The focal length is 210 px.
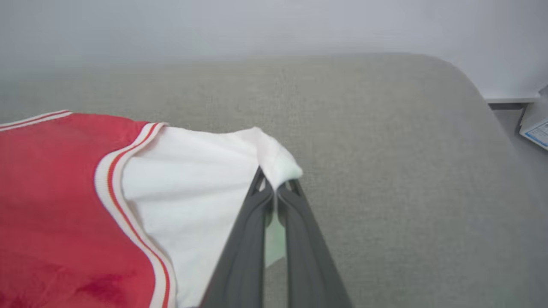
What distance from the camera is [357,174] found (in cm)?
22.4

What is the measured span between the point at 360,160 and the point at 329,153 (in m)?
0.035

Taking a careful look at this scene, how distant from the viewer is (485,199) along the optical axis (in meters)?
0.210

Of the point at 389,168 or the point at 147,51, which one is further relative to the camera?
the point at 147,51

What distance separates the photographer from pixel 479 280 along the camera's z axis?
0.175 m

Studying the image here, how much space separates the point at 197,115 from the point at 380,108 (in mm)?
238

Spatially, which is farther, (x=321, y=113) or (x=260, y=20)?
(x=260, y=20)

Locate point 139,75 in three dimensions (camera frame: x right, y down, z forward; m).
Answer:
(-0.208, -0.119, 0.321)

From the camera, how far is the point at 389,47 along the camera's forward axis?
47.8 cm

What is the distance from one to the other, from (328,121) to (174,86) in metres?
0.224

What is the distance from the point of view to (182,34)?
0.436m

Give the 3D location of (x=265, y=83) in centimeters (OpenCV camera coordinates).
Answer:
(-1.0, -9.8, 29.9)

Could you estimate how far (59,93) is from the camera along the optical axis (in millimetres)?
310

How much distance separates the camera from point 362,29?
44.0cm

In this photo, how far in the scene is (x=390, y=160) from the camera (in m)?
0.232

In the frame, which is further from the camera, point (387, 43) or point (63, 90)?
point (387, 43)

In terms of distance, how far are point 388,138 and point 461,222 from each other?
0.110 m
